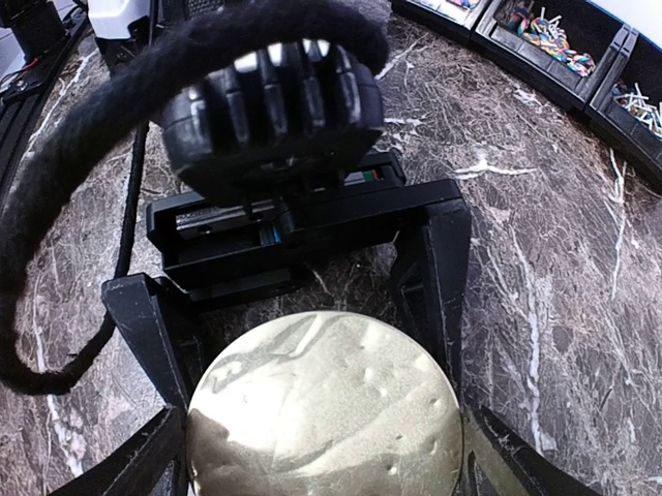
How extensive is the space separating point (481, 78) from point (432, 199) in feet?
0.76

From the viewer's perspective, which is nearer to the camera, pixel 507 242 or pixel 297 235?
pixel 297 235

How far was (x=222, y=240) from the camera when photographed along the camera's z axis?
14.0 centimetres

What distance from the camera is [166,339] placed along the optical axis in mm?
113

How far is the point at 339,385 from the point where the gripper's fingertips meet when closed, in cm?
1.4

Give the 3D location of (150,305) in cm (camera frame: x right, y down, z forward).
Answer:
(-5.9, 2.0, 11.3)

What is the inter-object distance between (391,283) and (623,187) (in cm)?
23.5

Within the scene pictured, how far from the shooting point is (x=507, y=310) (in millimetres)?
174

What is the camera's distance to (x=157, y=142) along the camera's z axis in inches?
9.07

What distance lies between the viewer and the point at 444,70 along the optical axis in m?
0.28

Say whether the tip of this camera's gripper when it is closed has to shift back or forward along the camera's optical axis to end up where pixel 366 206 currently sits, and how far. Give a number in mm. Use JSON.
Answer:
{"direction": "forward", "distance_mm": 27}

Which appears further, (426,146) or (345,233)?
(426,146)

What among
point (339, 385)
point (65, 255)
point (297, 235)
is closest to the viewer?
point (339, 385)

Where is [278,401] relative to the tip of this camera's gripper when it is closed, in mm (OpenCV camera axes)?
(-12, -9, 0)

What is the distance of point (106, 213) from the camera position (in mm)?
201

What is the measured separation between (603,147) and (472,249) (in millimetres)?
199

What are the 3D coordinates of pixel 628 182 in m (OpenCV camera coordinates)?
(0.266, -0.057, 0.223)

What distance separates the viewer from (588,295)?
177 mm

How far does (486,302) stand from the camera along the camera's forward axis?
17.6cm

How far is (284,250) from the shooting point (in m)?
0.14

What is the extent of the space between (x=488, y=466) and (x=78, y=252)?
234 millimetres

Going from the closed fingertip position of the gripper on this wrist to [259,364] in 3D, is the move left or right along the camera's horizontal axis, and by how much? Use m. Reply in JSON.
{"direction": "left", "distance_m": 0.019}

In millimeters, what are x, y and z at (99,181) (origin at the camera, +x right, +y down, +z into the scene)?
(-156, -48, 214)

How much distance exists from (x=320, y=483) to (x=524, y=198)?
21.1cm

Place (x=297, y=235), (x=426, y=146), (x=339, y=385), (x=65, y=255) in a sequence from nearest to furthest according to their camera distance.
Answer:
1. (x=339, y=385)
2. (x=297, y=235)
3. (x=65, y=255)
4. (x=426, y=146)

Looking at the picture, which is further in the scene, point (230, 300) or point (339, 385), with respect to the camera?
point (230, 300)

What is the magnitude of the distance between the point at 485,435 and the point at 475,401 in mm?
86
